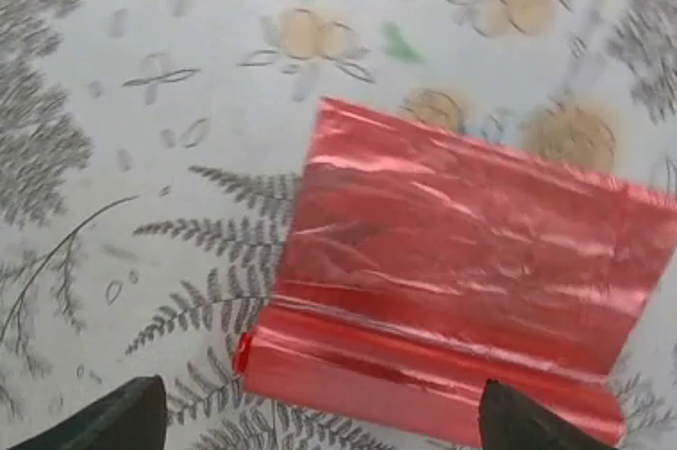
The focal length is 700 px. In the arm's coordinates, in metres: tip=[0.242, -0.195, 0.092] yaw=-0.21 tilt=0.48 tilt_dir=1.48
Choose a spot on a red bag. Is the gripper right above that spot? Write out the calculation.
Red bag: at (452, 261)
Where the gripper would land: (340, 275)
Gap right in the picture ≈ 0.035 m
Gap up in the picture ≈ 0.005 m
Picture right, in the arm's axes = (cos(yaw), sin(yaw)) = (cos(-0.21), sin(-0.21)) = (0.978, -0.208)
Picture up, in the arm's axes = (-sin(yaw), cos(yaw)) = (0.208, 0.978)
Move = gap right × picture right + gap up × picture up = 0.035 × (0.978, -0.208) + 0.005 × (0.208, 0.978) = (0.035, -0.002) m
New position = tip + move = (0.242, -0.195) + (0.035, -0.002) = (0.277, -0.197) m
Length of the move = √(0.035² + (-0.002)²) = 0.035 m
Lined up (within 0.02 m)? 0.035 ≥ 0.02, so no
